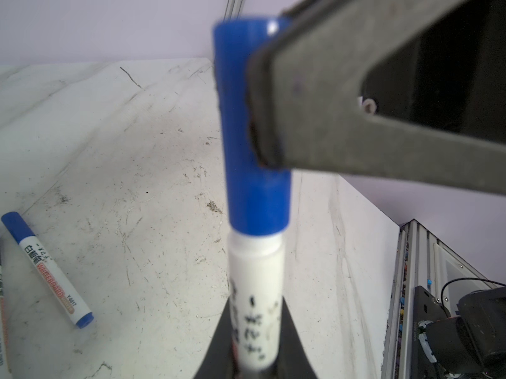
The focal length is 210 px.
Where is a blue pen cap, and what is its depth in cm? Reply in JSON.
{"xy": [12, 220], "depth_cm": 21.8}
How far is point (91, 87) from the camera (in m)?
0.386
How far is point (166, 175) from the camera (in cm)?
34.2
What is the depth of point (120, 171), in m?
0.312
